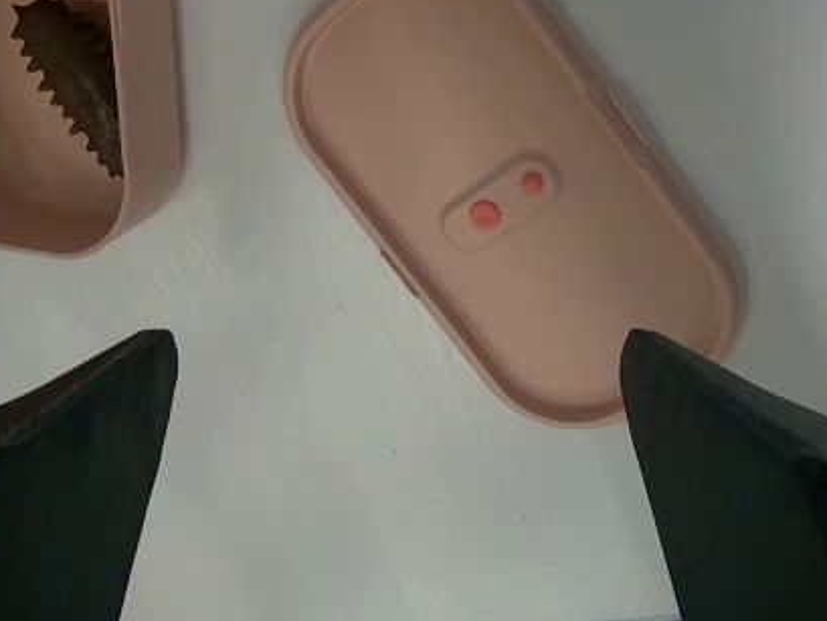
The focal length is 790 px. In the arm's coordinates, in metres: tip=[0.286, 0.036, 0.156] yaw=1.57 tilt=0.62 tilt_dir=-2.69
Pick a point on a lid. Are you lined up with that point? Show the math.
Lid: at (518, 174)
Where the gripper would land if it went straight down: (520, 174)
Offset right in the image ≈ -0.001 m
Offset up in the image ≈ -0.001 m
Image right, in the arm's axes = (cos(yaw), sin(yaw)) = (cos(1.57), sin(1.57)) = (0.001, 1.000)
Image up, in the arm's axes = (-sin(yaw), cos(yaw)) = (-1.000, 0.001)
Move = offset right × image right + offset up × image up = -0.001 × (0.001, 1.000) + (-0.001) × (-1.000, 0.001) = (0.001, -0.001) m
Target = tip + move = (0.286, 0.036) + (0.001, -0.001) = (0.287, 0.035) m
Distance to move = √(0.001² + (-0.001)²) = 0.001 m
Lined up (within 0.02 m)? 0.001 < 0.02, so yes
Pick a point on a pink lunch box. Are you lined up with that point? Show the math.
Pink lunch box: at (144, 15)
Where the gripper would land if it went straight down: (520, 174)
Offset right in the image ≈ -0.129 m
Offset up in the image ≈ 0.055 m
Image right, in the arm's axes = (cos(yaw), sin(yaw)) = (cos(1.57), sin(1.57)) = (0.001, 1.000)
Image up, in the arm's axes = (-sin(yaw), cos(yaw)) = (-1.000, 0.001)
Move = offset right × image right + offset up × image up = -0.129 × (0.001, 1.000) + 0.055 × (-1.000, 0.001) = (-0.055, -0.129) m
Target = tip + move = (0.286, 0.036) + (-0.055, -0.129) = (0.231, -0.093) m
Distance to move = √((-0.055)² + (-0.129)²) = 0.140 m
Lined up (within 0.02 m)? 0.140 ≥ 0.02, so no
